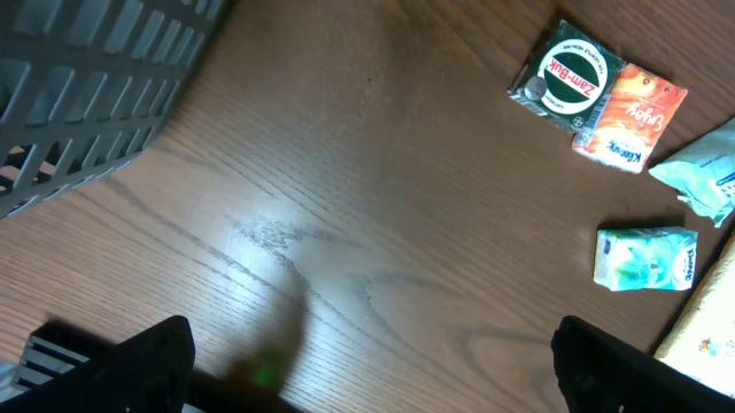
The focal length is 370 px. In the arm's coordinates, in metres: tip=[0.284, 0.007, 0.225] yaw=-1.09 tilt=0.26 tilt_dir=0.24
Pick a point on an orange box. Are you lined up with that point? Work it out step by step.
Orange box: pixel (616, 139)
Spot straight below the gripper: (352, 191)
Offset right in the picture ≈ 0.210 m
Offset up in the picture ≈ 0.047 m
Picture right, in the arm's axes = (cos(yaw), sin(yaw)) = (cos(-1.09), sin(-1.09)) = (0.462, -0.887)
Picture up, in the arm's axes = (-sin(yaw), cos(yaw)) = (0.887, 0.462)
Move = offset right * picture right + offset up * picture up = 0.210 * (0.462, -0.887) + 0.047 * (0.887, 0.462) = (0.139, -0.165) m
Target = tip + move = (0.284, 0.007) + (0.139, -0.165) = (0.423, -0.158) m
Distance to move = sqrt(0.139^2 + (-0.165)^2) = 0.216 m
Lined up (within 0.02 m)? 0.216 >= 0.02, so no
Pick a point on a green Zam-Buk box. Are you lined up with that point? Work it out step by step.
Green Zam-Buk box: pixel (570, 70)
Spot straight below the gripper: (352, 191)
Offset right in the picture ≈ 0.168 m
Offset up in the picture ≈ 0.100 m
Picture right, in the arm's axes = (cos(yaw), sin(yaw)) = (cos(-1.09), sin(-1.09)) = (0.462, -0.887)
Picture up, in the arm's axes = (-sin(yaw), cos(yaw)) = (0.887, 0.462)
Move = offset right * picture right + offset up * picture up = 0.168 * (0.462, -0.887) + 0.100 * (0.887, 0.462) = (0.166, -0.103) m
Target = tip + move = (0.284, 0.007) + (0.166, -0.103) = (0.450, -0.096) m
Distance to move = sqrt(0.166^2 + (-0.103)^2) = 0.195 m
Lined up (within 0.02 m)? 0.195 >= 0.02, so no
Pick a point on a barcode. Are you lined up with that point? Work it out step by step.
Barcode: pixel (517, 96)
Spot straight below the gripper: (352, 191)
Offset right in the picture ≈ 0.135 m
Offset up in the picture ≈ 0.081 m
Picture right, in the arm's axes = (cos(yaw), sin(yaw)) = (cos(-1.09), sin(-1.09)) = (0.462, -0.887)
Picture up, in the arm's axes = (-sin(yaw), cos(yaw)) = (0.887, 0.462)
Move = offset right * picture right + offset up * picture up = 0.135 * (0.462, -0.887) + 0.081 * (0.887, 0.462) = (0.134, -0.082) m
Target = tip + move = (0.284, 0.007) + (0.134, -0.082) = (0.418, -0.075) m
Distance to move = sqrt(0.134^2 + (-0.082)^2) = 0.157 m
Lined up (within 0.02 m)? 0.157 >= 0.02, so no
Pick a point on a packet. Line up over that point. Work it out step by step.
Packet: pixel (644, 257)
Spot straight below the gripper: (352, 191)
Offset right in the picture ≈ 0.251 m
Offset up in the picture ≈ -0.052 m
Picture right, in the arm's axes = (cos(yaw), sin(yaw)) = (cos(-1.09), sin(-1.09)) = (0.462, -0.887)
Picture up, in the arm's axes = (-sin(yaw), cos(yaw)) = (0.887, 0.462)
Move = offset right * picture right + offset up * picture up = 0.251 * (0.462, -0.887) + (-0.052) * (0.887, 0.462) = (0.070, -0.247) m
Target = tip + move = (0.284, 0.007) + (0.070, -0.247) = (0.354, -0.240) m
Distance to move = sqrt(0.070^2 + (-0.247)^2) = 0.257 m
Lined up before the move (within 0.02 m)? 0.257 >= 0.02, so no
